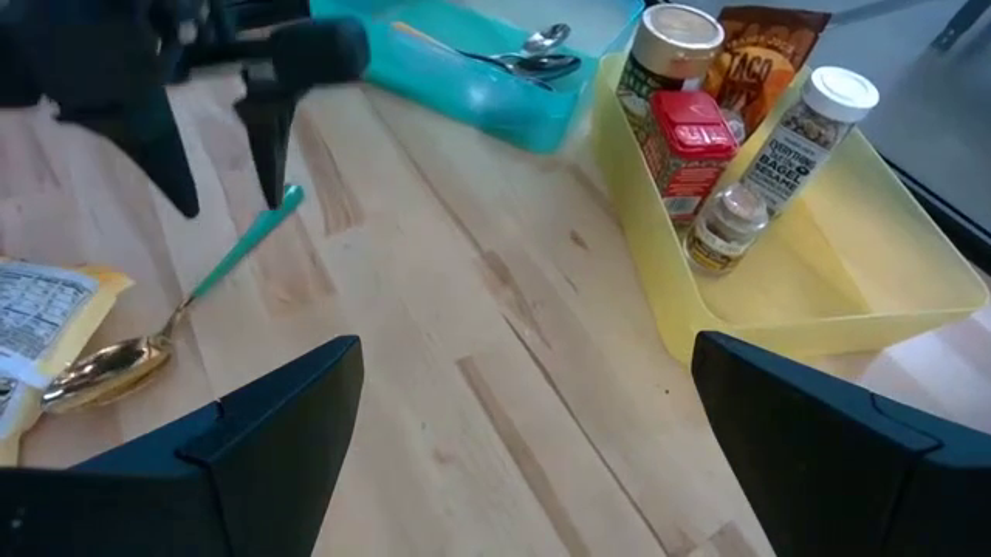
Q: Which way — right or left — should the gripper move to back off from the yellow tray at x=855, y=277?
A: left
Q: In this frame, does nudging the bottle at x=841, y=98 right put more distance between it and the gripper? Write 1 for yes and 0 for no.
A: 1
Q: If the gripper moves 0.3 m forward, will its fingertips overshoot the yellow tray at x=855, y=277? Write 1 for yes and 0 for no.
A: 1
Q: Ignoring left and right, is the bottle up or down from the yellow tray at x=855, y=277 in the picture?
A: up
